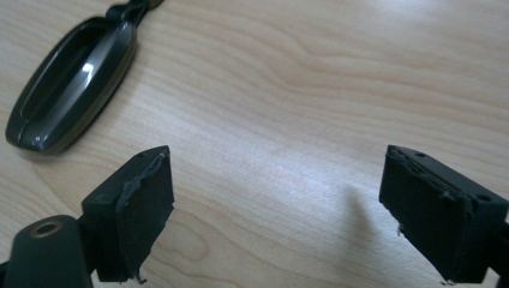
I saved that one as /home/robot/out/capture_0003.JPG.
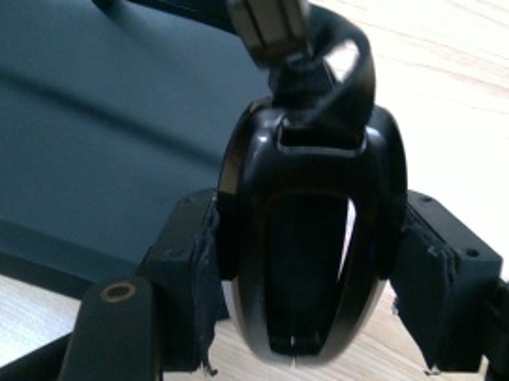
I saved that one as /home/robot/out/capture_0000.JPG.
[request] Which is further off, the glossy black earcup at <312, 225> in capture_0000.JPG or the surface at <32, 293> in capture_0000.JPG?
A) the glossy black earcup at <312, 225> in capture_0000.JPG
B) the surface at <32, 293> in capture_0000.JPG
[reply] B) the surface at <32, 293> in capture_0000.JPG
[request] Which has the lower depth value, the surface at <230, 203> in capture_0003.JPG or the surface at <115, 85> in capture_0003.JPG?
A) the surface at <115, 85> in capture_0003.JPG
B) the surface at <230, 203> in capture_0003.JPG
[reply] B) the surface at <230, 203> in capture_0003.JPG
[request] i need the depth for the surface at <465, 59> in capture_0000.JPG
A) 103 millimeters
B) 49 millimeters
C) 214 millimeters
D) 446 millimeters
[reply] C) 214 millimeters
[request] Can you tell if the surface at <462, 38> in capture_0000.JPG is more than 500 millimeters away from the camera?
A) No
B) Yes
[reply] A) No
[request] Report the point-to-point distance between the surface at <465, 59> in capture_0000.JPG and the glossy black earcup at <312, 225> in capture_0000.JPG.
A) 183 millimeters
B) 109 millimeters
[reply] A) 183 millimeters
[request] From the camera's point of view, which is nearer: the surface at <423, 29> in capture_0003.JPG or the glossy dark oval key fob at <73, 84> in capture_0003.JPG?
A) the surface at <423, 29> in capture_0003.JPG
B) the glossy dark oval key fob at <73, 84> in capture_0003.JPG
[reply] B) the glossy dark oval key fob at <73, 84> in capture_0003.JPG
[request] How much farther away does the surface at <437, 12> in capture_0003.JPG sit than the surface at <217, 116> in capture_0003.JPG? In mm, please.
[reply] 22 millimeters
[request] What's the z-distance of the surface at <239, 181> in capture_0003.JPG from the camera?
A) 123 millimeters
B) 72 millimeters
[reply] A) 123 millimeters
